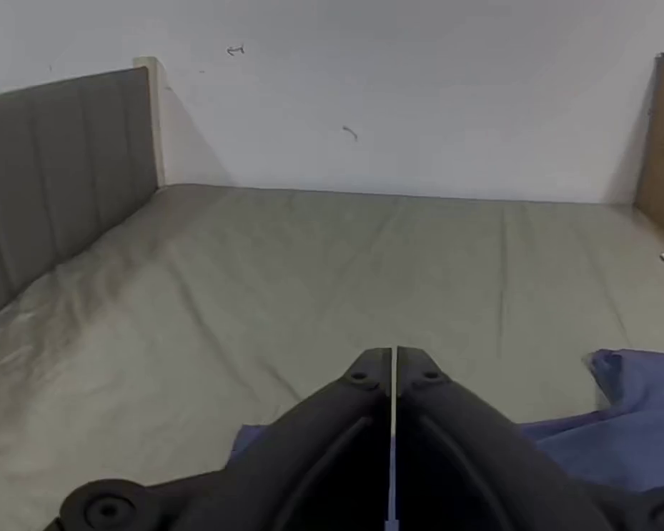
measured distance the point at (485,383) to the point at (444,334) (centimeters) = 11.3
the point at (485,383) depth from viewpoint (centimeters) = 50.6
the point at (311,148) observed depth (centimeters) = 112.5
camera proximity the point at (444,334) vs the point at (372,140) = point at (444,334)
